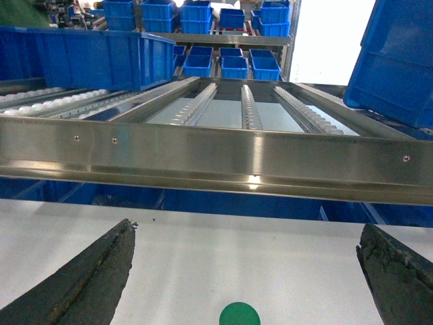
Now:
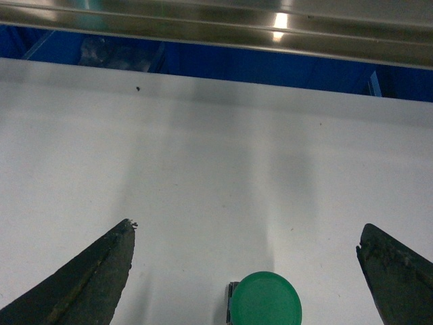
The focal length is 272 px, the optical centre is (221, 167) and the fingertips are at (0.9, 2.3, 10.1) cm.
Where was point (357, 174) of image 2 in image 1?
[301, 267]
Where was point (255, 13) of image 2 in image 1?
[231, 175]
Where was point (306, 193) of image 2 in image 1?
[266, 280]
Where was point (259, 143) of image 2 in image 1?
[234, 250]
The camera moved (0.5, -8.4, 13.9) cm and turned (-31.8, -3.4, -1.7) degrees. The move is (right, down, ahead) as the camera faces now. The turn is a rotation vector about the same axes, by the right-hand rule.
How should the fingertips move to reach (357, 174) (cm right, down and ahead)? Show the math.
Same point in image 1: (301, 267)
Lens distortion: small
With the camera's turn undone = (301, 267) rotated by (31.8, 3.4, 1.7) degrees = (315, 114)
Shift in y = 114 - 174 = -60 px
Pixels from centre = 114 - 167 = -53 px
Depth = (focal length * move down - pixels from centre * move ahead) / shift = (272 * (-8.4) - (-53) * 13.9) / (-60) = (-2284.8 - (-736.7)) / (-60) = -1548.1 / (-60) = 25.8 cm
Right of the camera = (x - centre x) * depth / focal length = (357 - 221) * 25.8 / 272 = 12.9 cm
Down from the camera = (y - centre y) * depth / focal length = (174 - 167) * 25.8 / 272 = 0.7 cm
Offset = (right, down, depth) - fingertips = (12.9, 0.7, 25.8) - (0.9, 2.3, 10.1) = (12.0, -1.6, 15.7) cm
Between the fingers? no
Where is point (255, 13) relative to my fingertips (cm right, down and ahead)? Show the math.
Same point in image 1: (231, 175)
Lens distortion: small
With the camera's turn undone = (231, 175) rotated by (31.8, 3.4, 1.7) degrees = (253, 10)
Shift in y = 10 - 13 = -3 px, too small to triangulate
Depth by eye ~ 20.6 cm
Right of the camera = (x - centre x) * depth / focal length = (255 - 221) * 20.6 / 272 = 2.6 cm
Down from the camera = (y - centre y) * depth / focal length = (13 - 167) * 20.6 / 272 = -11.7 cm
Offset = (right, down, depth) - fingertips = (2.6, -11.7, 20.6) - (0.9, 2.3, 10.1) = (1.7, -14.0, 10.5) cm
Between the fingers? no
